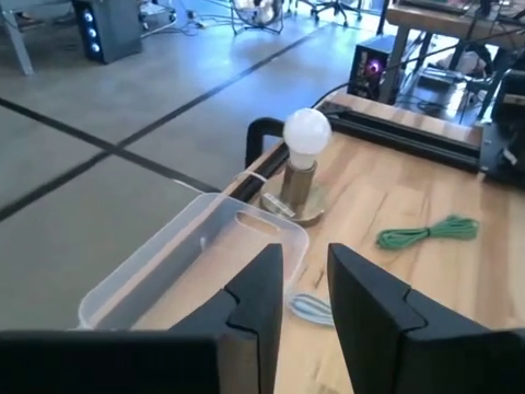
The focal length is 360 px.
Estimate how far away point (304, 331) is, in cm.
37.7
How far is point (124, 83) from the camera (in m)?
2.893
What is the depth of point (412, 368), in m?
0.055
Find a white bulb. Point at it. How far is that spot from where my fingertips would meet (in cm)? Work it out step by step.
Where the fingertips would meet: at (307, 262), depth ~ 11.0 cm
White bulb: at (307, 126), depth ~ 42.7 cm
Forward = object depth - fingertip depth = 42.7 - 11.0 = 31.7 cm
Right of the fingertips ~ 3.0 cm
Down from the fingertips ~ -10.8 cm
Straight-line distance = sqrt(forward**2 + right**2 + down**2) = sqrt(31.7**2 + 3.0**2 + (-10.8)**2) = 33.6 cm
